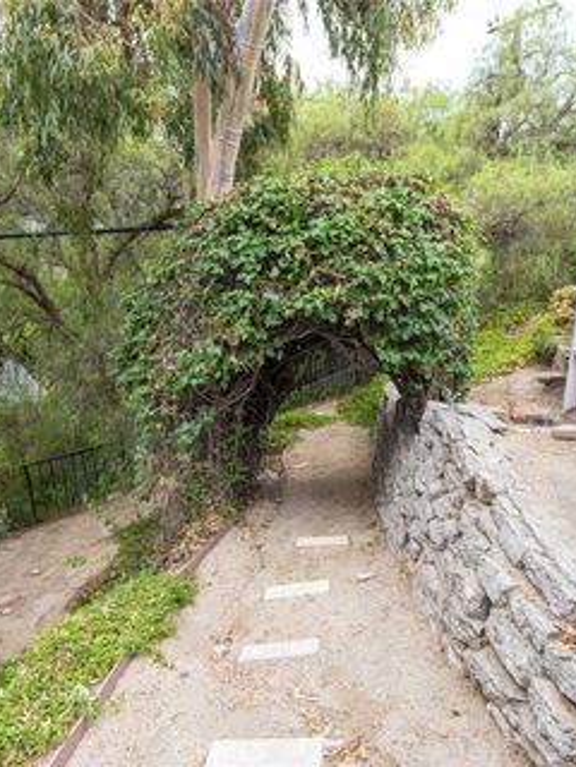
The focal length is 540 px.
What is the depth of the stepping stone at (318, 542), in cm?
407.4
